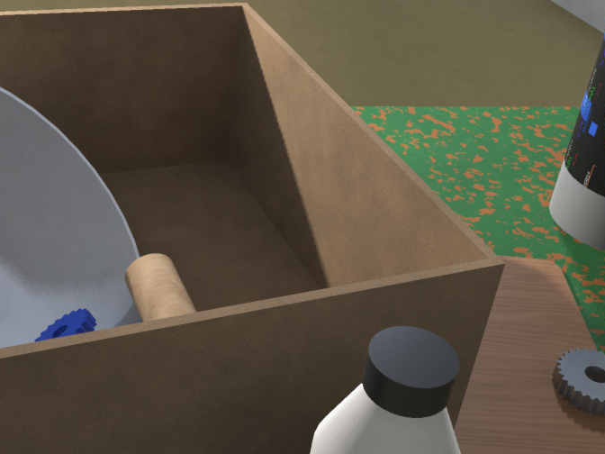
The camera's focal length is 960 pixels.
Query: Can you tell how far the point at (591,365) is from the camera (inches)? Tell me briefly.
Result: About 21.5 inches.
Query: what is distance of the gear at pixel (594,382) to the camera
Report lengths in inches. Tell me briefly.
Result: About 21.0 inches from the camera.
Query: What depth would a depth sensor at the camera report for the point at (250,206) (inches)? Tell me briefly.
Result: Around 25.6 inches.
Query: The gear at pixel (594,382) is how far from the point at (329,218) (inches)? Tell me briefly.
Result: Just about 6.9 inches.
Query: Check whether the point at (385,453) lies at a greater depth than the point at (594,84). True or false?
Result: false
Query: Has the point at (362,275) got more than 9 inches of space between it and the camera? True or false?
Result: true
Query: please estimate depth for the point at (602,62)
Report lengths in inches. Answer in a sentence.
Result: That's 25.0 inches.
